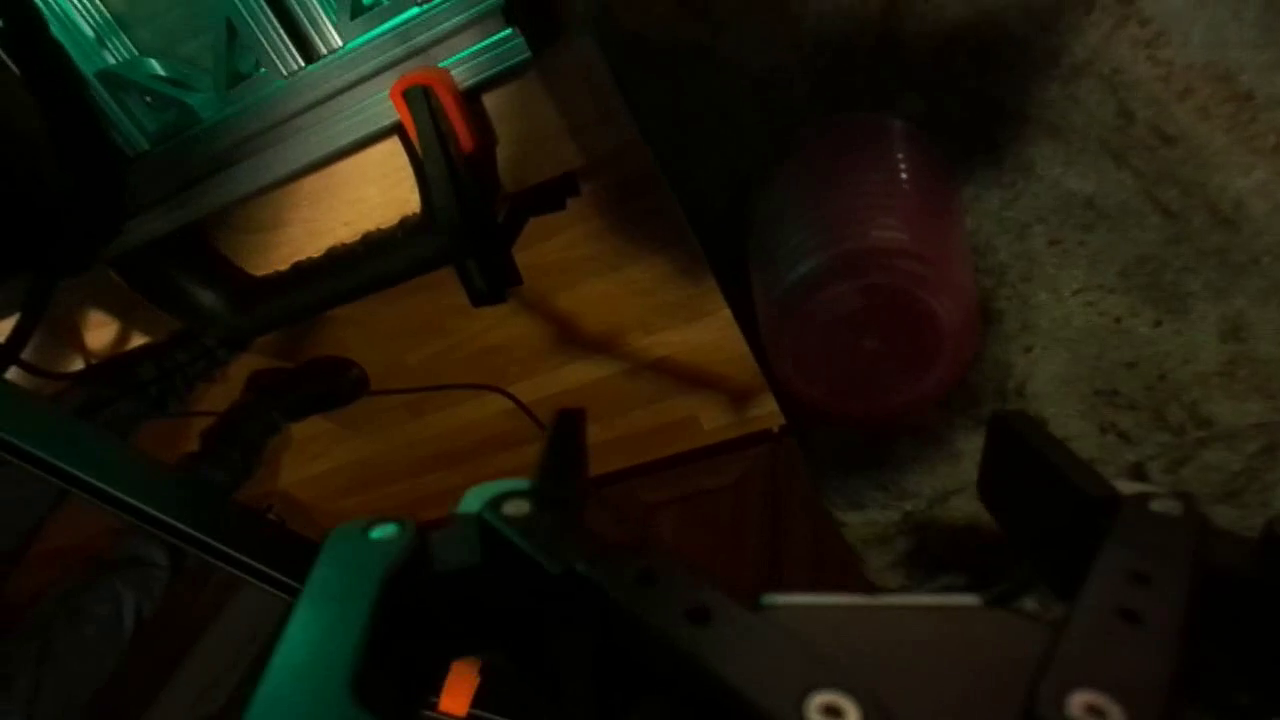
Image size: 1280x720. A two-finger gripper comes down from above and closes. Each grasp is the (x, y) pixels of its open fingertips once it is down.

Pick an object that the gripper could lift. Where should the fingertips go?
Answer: [[726, 312], [1009, 260]]

